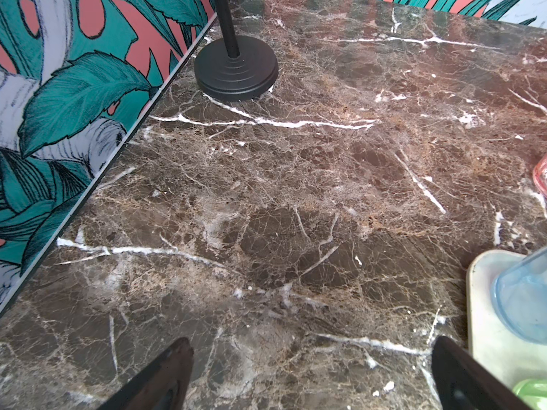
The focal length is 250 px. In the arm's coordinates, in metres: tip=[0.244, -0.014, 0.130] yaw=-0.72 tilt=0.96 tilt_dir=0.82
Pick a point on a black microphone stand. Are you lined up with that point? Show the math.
Black microphone stand: pixel (236, 68)
Spot straight below the gripper: (301, 351)
Gap right in the image: about -0.087 m
Gap up in the image: about 0.308 m
Image right, in the arm's axes = (cos(yaw), sin(yaw)) = (cos(-0.72), sin(-0.72)) = (0.752, -0.659)
Image up, in the arm's axes = (-sin(yaw), cos(yaw)) = (0.659, 0.752)
Move = gap right * image right + gap up * image up = -0.087 * (0.752, -0.659) + 0.308 * (0.659, 0.752) = (0.138, 0.289) m
Target = tip + move = (0.244, -0.014) + (0.138, 0.289) = (0.382, 0.275) m
Length of the move = sqrt(0.138^2 + 0.289^2) = 0.320 m
Lined up (within 0.02 m)? 0.320 >= 0.02, so no
